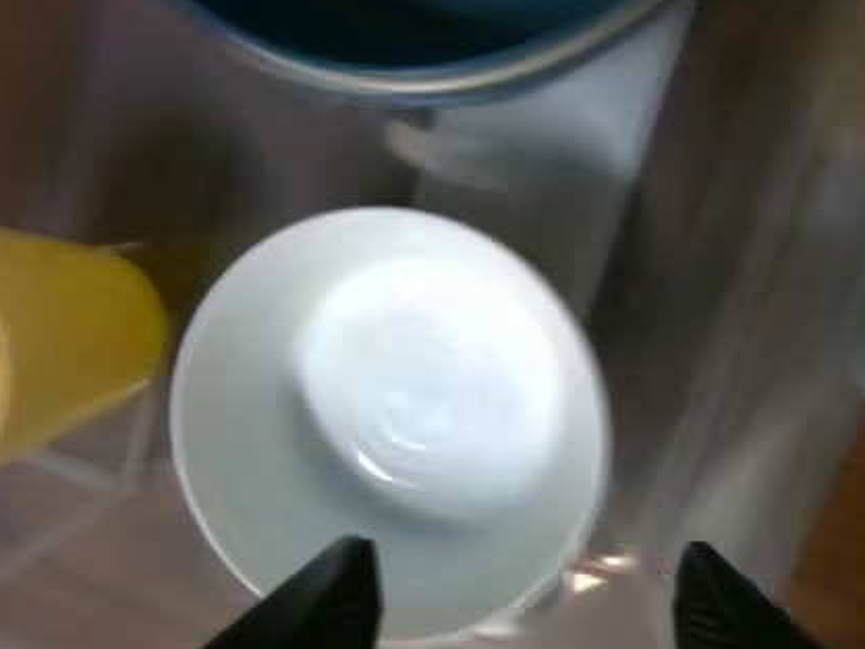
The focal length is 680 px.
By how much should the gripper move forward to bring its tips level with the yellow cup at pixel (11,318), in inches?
About 3.4 in, forward only.
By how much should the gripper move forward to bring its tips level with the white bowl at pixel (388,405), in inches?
About 5.2 in, forward only.
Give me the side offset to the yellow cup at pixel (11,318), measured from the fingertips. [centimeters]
My estimate is 13.0 cm to the left.
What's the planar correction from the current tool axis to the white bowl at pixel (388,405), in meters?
Shift 0.046 m to the left and 0.044 m down.
